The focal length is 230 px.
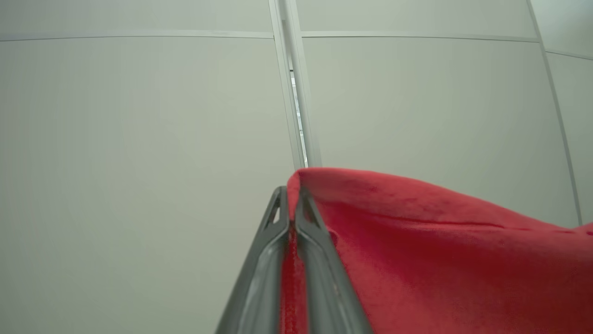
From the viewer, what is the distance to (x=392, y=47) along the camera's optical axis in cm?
70.3

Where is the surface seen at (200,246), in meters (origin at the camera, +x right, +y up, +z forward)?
(-0.224, -0.161, 0.525)

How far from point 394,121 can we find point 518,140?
53.4 cm

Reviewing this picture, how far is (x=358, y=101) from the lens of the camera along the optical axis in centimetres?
66.2

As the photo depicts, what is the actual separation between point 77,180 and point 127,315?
0.31 m

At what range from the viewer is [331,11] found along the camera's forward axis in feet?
2.16

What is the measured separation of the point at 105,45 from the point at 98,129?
0.20 meters

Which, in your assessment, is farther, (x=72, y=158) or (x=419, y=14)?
(x=419, y=14)

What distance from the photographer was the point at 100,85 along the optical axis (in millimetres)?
500

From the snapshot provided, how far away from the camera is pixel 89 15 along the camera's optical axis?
0.52m

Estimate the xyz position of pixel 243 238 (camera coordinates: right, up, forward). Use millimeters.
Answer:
(-130, -151, 554)

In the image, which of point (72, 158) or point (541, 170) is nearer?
point (72, 158)

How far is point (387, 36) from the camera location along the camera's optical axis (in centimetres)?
70.1

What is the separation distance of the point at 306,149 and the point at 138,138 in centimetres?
40.6

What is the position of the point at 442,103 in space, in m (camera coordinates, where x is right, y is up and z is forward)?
(0.476, 0.241, 0.732)

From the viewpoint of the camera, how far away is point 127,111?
51.1 centimetres

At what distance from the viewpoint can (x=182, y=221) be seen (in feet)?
1.70

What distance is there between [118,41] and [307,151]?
53.1 cm

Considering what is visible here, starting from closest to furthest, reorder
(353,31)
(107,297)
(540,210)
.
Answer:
(107,297) → (353,31) → (540,210)

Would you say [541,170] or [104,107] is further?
[541,170]

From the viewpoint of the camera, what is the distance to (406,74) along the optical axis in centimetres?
70.8

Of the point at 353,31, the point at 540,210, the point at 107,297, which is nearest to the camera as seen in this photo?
the point at 107,297

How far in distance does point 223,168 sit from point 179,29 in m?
0.37
